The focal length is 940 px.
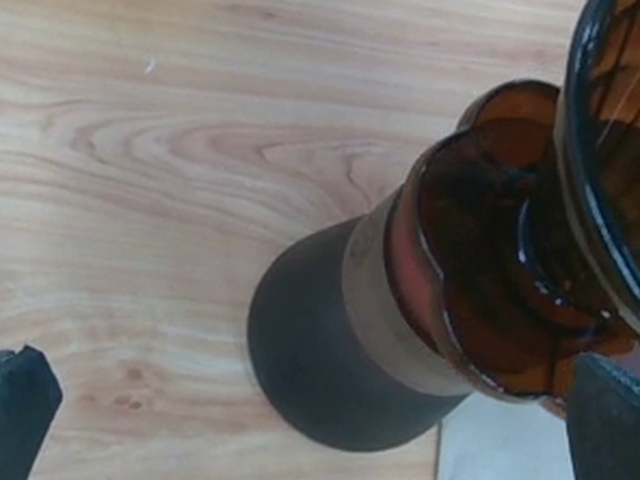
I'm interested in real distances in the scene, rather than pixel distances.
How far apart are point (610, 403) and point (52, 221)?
0.869 ft

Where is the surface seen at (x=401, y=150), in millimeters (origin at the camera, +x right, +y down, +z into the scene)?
(36, -40, 423)

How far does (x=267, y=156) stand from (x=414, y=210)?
148 mm

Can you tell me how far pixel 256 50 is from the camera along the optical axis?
411 mm

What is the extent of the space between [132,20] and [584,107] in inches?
10.04

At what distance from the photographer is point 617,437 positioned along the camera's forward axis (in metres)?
0.12

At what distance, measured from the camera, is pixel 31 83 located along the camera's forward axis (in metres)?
0.37

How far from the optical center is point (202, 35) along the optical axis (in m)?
0.40

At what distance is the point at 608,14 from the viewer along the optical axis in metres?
0.20

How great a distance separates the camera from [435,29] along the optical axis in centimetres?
45.5

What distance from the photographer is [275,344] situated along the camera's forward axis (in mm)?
347

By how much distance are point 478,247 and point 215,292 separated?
0.14 m

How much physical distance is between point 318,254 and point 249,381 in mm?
61

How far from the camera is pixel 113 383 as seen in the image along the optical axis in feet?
1.11

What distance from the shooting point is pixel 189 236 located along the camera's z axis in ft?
1.21

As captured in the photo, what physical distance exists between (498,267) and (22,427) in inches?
5.62

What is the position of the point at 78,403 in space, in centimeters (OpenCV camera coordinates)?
(-8.6, 5.8, 33.2)

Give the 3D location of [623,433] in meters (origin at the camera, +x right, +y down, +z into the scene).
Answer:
(0.040, 0.025, 0.123)
